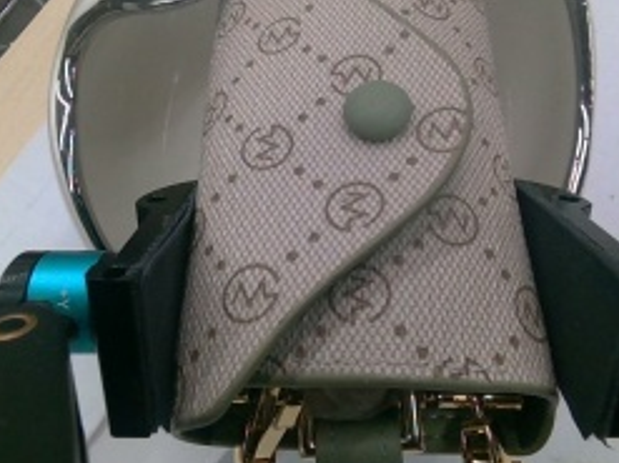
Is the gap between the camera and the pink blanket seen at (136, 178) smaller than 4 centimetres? no pink blanket visible
